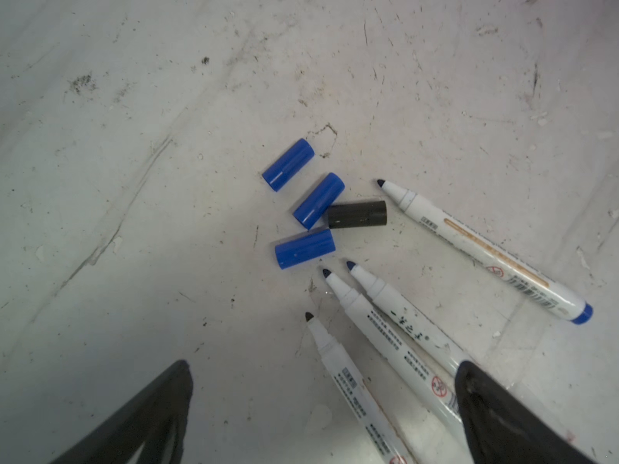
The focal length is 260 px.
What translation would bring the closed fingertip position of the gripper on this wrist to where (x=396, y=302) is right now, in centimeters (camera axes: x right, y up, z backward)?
(4.1, 1.5, -4.3)

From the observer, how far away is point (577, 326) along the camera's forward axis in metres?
0.13

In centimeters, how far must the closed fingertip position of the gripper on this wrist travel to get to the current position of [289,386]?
6.6

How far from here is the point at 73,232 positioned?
0.19 m

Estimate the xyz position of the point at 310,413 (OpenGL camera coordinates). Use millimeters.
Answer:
(1, -94, -146)

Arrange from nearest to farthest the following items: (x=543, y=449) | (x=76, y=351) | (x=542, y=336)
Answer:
(x=543, y=449), (x=542, y=336), (x=76, y=351)

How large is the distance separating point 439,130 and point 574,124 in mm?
82

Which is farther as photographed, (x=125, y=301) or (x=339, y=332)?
(x=125, y=301)

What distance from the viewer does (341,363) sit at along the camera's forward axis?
137 mm

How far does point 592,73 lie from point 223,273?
264mm

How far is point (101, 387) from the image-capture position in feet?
0.55

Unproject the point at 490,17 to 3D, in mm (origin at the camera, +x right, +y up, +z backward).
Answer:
(127, 140, -172)

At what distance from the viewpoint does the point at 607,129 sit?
0.485 feet

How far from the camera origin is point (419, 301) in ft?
0.48

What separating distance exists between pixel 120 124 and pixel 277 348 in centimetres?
18.7

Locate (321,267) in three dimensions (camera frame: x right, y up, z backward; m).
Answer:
(0.008, -0.020, -0.160)

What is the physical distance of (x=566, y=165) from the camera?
0.15 metres

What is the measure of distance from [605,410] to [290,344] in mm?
166

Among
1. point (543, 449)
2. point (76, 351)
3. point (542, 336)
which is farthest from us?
point (76, 351)

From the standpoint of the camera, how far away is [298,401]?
14.8 cm

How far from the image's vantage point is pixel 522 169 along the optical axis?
151mm

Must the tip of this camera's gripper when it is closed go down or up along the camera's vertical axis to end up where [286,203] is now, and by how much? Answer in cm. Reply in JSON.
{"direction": "up", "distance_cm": 6.7}

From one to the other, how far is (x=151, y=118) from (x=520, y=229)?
0.837 ft

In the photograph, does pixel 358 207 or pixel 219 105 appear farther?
pixel 219 105

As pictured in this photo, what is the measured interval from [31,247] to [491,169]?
0.31 metres

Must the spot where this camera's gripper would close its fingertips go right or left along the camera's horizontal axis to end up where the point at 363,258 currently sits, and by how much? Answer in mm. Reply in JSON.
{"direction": "right", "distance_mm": 28}

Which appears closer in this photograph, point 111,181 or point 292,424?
point 292,424
